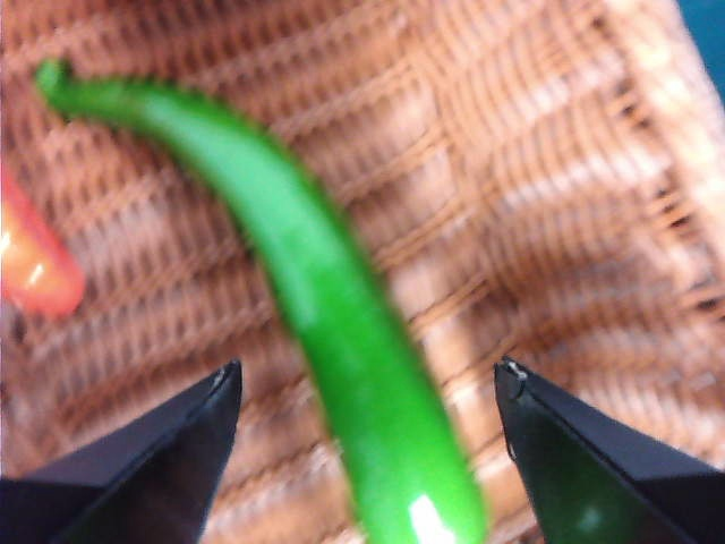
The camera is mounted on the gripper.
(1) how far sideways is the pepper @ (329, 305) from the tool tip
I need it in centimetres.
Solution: Estimate: 1.0 cm left.
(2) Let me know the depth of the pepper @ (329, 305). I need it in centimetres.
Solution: 12.1 cm from the camera.
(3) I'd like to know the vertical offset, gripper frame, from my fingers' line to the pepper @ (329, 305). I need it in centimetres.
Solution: About 2.2 cm up.
